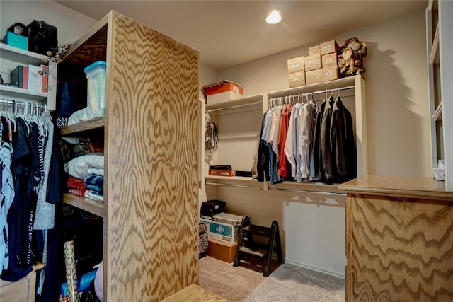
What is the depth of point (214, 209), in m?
3.16
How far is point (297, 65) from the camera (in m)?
2.49
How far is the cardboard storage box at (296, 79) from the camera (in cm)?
248.4
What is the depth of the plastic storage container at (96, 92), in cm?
125.5
